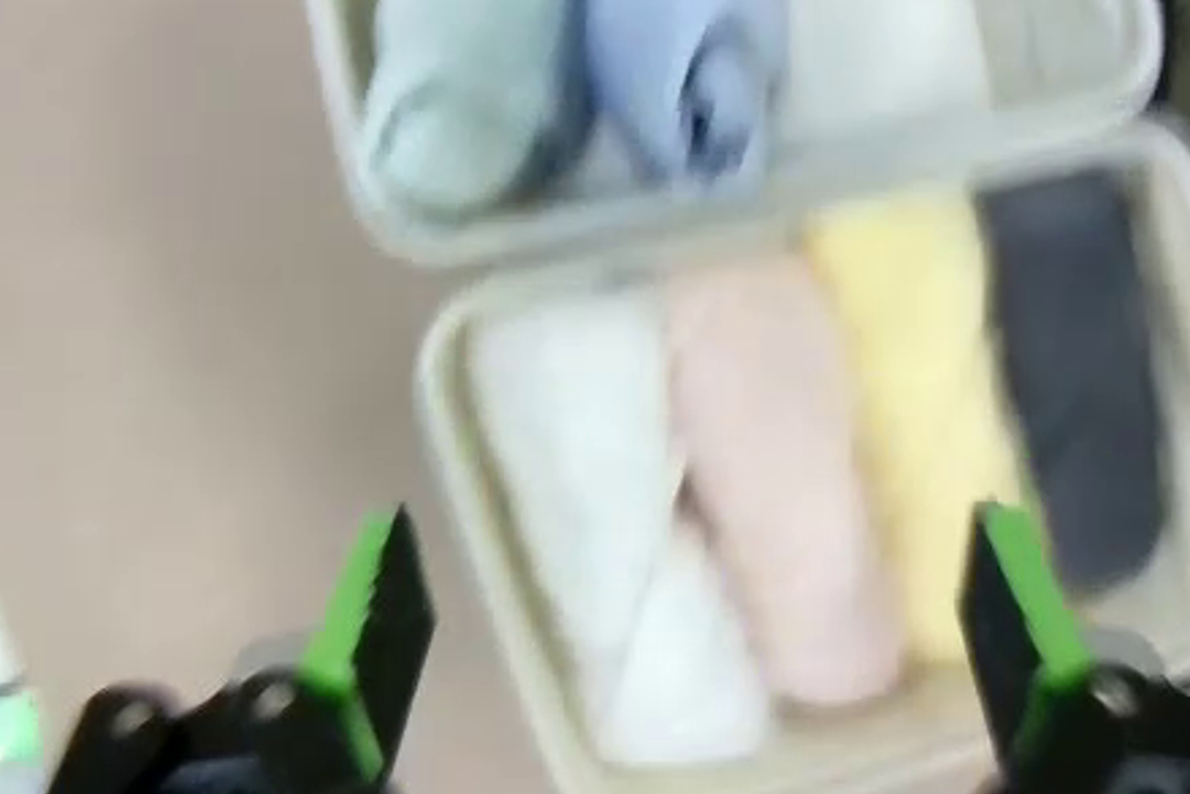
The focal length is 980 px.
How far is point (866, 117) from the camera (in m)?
0.446
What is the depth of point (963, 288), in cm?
36.9
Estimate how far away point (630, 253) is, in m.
0.308
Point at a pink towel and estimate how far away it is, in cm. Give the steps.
Pixel: (754, 337)
Opposite edges: (697, 501), (854, 469)
Size in the image = √((854 - 697)² + (501 - 469)²) = 160 px
True size ≈ 6.2 cm
Depth = focal length · true size / size in the image = 980 · 6.2 / 160 = 38.0 cm
